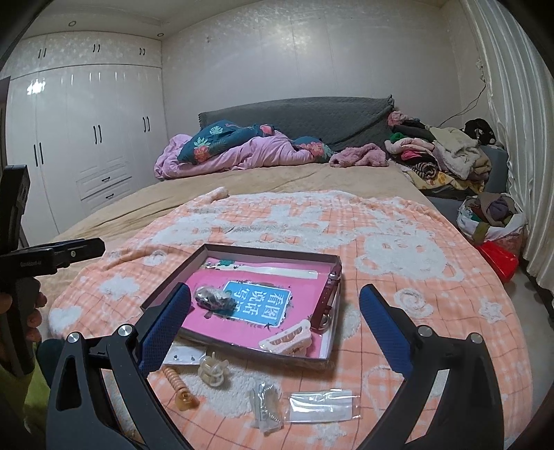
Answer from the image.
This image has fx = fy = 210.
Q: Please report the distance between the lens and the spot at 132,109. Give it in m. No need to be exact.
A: The camera is 1.92 m from the spot at 132,109.
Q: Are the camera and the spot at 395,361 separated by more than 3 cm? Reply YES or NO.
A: YES.
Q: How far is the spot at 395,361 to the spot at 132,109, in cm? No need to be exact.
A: Somewhere around 303 cm.
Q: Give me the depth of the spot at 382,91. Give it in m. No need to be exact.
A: Roughly 1.65 m from the viewpoint.
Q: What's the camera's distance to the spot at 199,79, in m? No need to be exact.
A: Maybe 2.15 m.
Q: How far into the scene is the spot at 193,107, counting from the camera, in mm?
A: The depth is 2339 mm.
